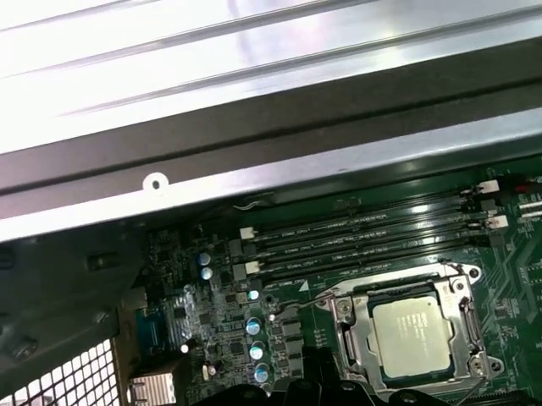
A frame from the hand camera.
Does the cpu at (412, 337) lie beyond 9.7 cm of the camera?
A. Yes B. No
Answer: A
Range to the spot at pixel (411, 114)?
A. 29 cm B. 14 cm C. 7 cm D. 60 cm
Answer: C
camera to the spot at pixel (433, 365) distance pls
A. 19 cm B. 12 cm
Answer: A
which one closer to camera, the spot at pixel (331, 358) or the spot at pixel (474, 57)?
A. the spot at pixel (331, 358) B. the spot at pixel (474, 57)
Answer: B
